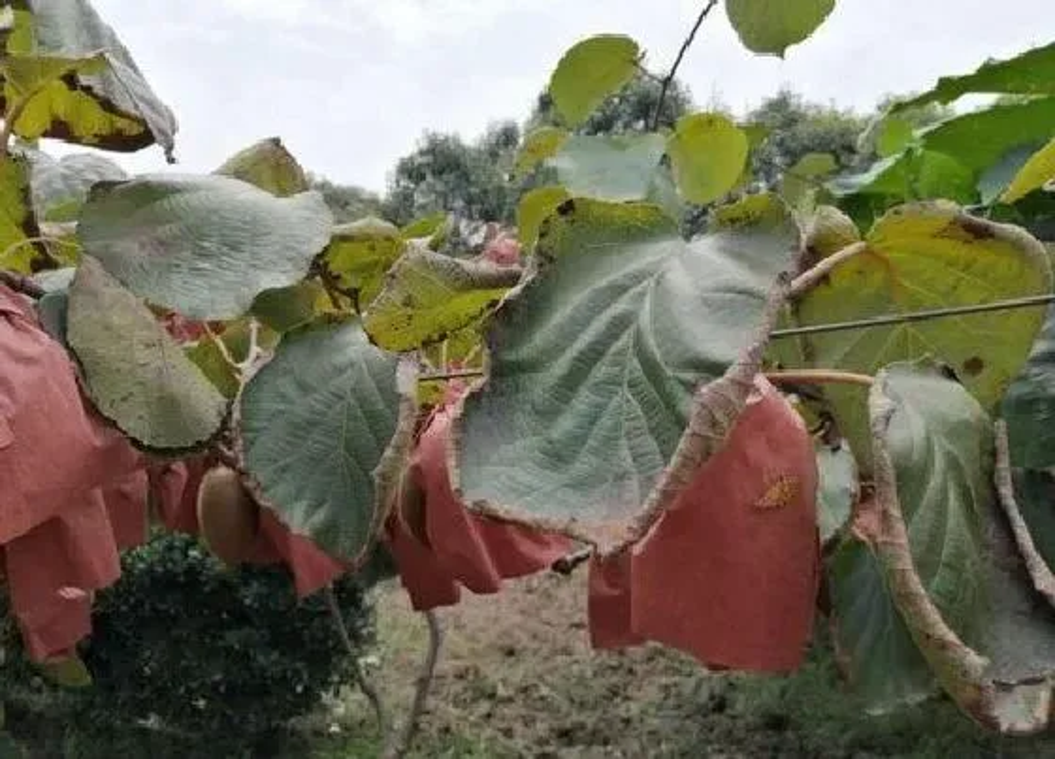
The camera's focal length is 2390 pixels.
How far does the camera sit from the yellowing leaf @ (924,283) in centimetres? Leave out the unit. 112.8
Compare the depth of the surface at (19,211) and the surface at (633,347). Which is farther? surface at (19,211)
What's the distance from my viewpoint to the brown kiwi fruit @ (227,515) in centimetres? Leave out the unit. 146.9
